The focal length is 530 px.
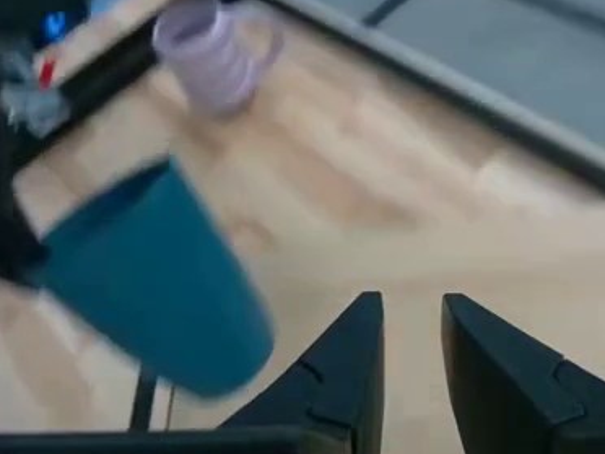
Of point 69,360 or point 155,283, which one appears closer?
point 155,283

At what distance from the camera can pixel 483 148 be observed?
20.66 inches

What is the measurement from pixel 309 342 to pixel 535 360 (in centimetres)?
25.4

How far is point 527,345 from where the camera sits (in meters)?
0.08

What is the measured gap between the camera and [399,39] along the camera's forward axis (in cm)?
188.6

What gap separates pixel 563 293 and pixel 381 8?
194.5cm

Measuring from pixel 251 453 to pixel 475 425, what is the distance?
0.197 ft

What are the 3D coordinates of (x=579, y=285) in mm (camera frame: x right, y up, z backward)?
(160, -34, -289)

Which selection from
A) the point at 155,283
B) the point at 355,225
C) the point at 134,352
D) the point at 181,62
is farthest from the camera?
the point at 181,62

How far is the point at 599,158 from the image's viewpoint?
0.47 metres

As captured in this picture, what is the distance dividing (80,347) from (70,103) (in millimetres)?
334

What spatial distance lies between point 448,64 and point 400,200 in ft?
4.59

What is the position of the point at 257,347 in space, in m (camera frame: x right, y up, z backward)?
(-0.020, -0.057, -0.256)

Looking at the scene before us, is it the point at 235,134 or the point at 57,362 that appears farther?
the point at 235,134

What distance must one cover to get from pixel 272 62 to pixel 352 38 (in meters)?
0.10

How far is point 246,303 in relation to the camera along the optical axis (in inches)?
9.96

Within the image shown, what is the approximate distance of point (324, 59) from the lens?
66.2cm

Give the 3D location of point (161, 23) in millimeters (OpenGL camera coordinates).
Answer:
(-153, 225, -611)

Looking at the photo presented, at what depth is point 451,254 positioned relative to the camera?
0.32 meters

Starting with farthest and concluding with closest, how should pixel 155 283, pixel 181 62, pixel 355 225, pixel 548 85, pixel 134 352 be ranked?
pixel 548 85 > pixel 181 62 > pixel 355 225 > pixel 134 352 > pixel 155 283

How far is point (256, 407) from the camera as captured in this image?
0.06 metres

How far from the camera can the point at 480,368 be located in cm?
8.0

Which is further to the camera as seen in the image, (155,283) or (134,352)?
(134,352)
